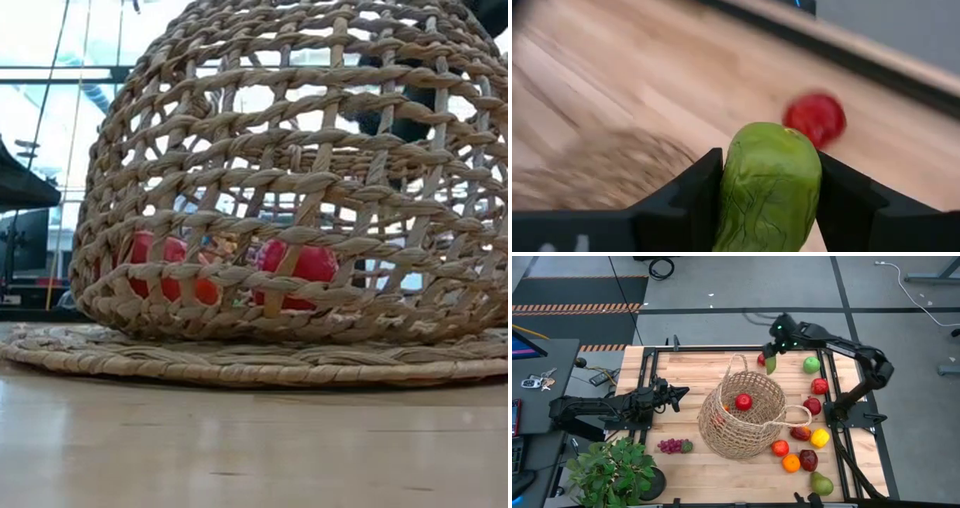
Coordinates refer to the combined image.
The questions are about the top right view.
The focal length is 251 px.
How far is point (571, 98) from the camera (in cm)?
42.4
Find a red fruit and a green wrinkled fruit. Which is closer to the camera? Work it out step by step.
Red fruit: at (813, 119), depth ≈ 24.3 cm
Green wrinkled fruit: at (768, 186), depth ≈ 7.5 cm
Comparison: 7.5 < 24.3
Closer: green wrinkled fruit
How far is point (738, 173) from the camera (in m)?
0.078
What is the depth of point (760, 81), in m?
0.325
